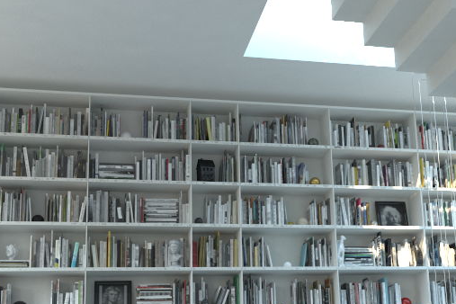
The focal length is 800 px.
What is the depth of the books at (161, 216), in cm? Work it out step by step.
Opposite edges: (144, 216), (178, 216)
Actual size ≈ 29.2 cm
Apparent size = 178 - 144 = 34 px
Distance = focal length · actual size / apparent size = 800 · 29.2 / 34 = 687.1 cm
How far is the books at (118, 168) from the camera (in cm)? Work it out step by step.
Opposite edges: (98, 167), (134, 168)
Actual size ≈ 30.3 cm
Apparent size = √((134 - 98)² + (168 - 167)²) = 36 px
Distance = focal length · actual size / apparent size = 800 · 30.3 / 36 = 673.3 cm
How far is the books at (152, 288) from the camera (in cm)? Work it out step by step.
Opposite edges: (137, 287), (172, 287)
Actual size ≈ 29.1 cm
Apparent size = 172 - 137 = 35 px
Distance = focal length · actual size / apparent size = 800 · 29.1 / 35 = 665.1 cm
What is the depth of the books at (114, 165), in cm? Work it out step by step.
Opposite edges: (99, 164), (134, 165)
Actual size ≈ 30.0 cm
Apparent size = √((134 - 99)² + (165 - 164)²) = 35 px
Distance = focal length · actual size / apparent size = 800 · 30.0 / 35 = 685.7 cm
